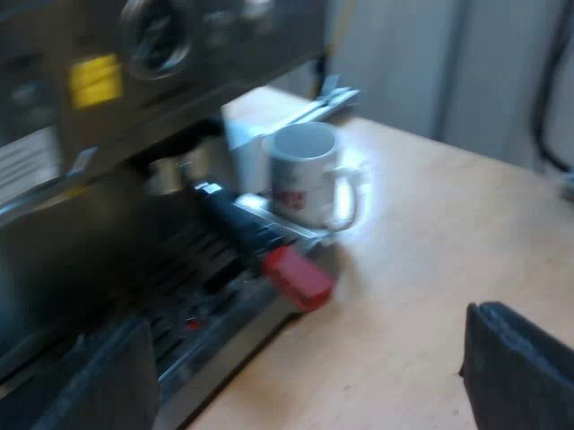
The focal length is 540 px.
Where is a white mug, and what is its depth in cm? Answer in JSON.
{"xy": [303, 150], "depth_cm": 61.6}
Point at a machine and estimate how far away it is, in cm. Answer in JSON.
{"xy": [112, 84], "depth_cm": 26.9}
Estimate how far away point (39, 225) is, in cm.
40.1
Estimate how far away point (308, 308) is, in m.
0.320
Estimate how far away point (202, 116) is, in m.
0.331
